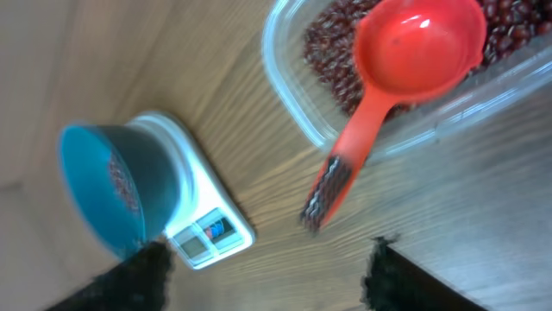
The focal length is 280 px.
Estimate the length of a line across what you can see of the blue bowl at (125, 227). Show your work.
Real size ≈ 13.8 cm
Edge pixels: (85, 125), (158, 235)
Size in pixels = sqrt((158 - 85)^2 + (235 - 125)^2) = 132 px
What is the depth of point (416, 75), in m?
0.162
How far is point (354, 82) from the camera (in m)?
0.191
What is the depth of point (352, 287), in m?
0.292
